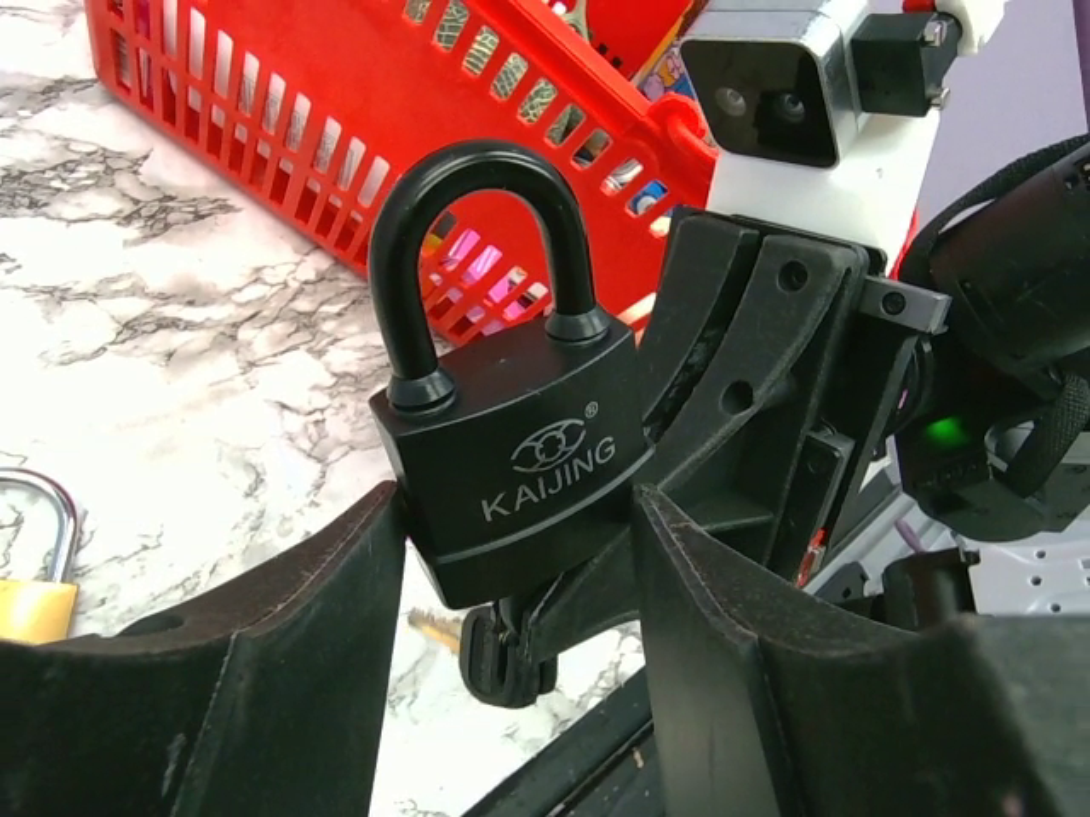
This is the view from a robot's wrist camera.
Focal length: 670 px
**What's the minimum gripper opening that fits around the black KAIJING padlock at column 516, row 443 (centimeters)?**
5.2 centimeters.

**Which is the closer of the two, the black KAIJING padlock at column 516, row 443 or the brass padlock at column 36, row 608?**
The black KAIJING padlock.

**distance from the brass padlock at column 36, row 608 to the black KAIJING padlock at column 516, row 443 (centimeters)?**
26.3 centimeters.

